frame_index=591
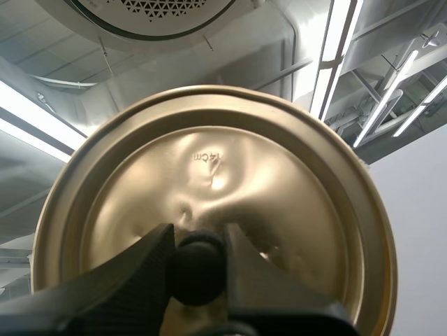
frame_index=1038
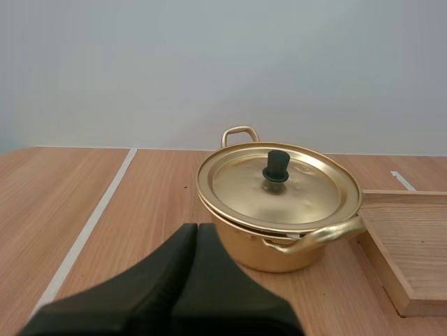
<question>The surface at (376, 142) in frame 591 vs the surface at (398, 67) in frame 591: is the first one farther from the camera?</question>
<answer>yep</answer>
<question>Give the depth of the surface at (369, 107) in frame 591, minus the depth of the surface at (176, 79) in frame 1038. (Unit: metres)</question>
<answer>3.13 metres</answer>
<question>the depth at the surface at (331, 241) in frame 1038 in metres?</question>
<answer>0.20 metres</answer>
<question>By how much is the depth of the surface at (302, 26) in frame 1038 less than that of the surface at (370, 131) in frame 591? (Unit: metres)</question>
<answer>3.32 metres</answer>
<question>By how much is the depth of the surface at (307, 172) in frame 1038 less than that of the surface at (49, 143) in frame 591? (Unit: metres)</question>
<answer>0.70 metres</answer>
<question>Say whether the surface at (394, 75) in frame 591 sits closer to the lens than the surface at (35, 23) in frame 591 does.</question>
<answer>nope</answer>
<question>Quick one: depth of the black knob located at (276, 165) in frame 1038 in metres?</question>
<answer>0.27 metres</answer>
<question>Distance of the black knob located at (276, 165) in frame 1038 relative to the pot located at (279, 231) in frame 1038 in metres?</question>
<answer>0.08 metres</answer>
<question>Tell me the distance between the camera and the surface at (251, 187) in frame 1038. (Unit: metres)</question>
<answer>0.27 metres</answer>
